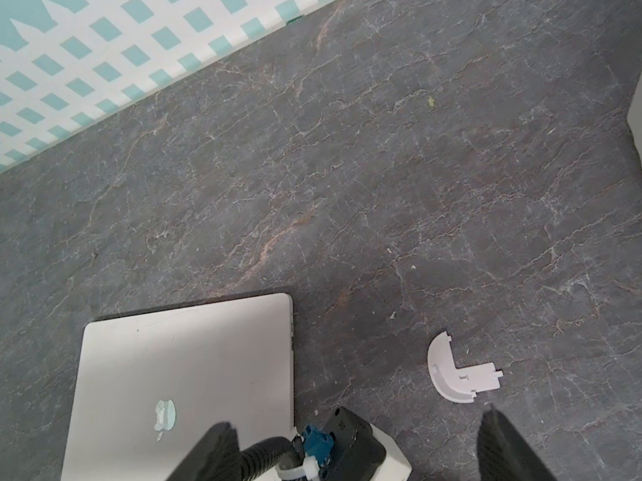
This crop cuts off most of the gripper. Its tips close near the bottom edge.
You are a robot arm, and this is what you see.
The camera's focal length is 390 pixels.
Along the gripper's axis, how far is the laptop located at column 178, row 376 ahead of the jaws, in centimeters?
25.7 centimeters along the approach axis.
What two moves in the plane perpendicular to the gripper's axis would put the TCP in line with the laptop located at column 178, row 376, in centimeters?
Move the gripper 19.6 centimeters left and 24.0 centimeters down.
